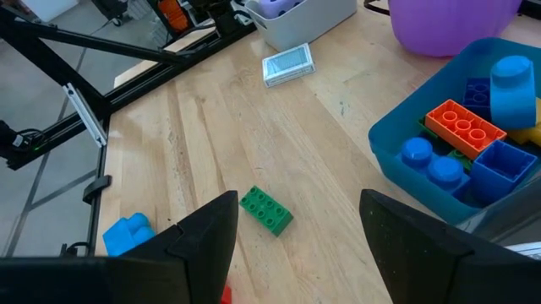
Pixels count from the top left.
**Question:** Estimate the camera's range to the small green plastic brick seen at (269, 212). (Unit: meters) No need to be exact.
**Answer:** 0.32

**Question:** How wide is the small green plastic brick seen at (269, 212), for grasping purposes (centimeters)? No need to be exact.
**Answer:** 3

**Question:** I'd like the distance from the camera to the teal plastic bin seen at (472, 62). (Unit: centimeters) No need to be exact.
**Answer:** 31

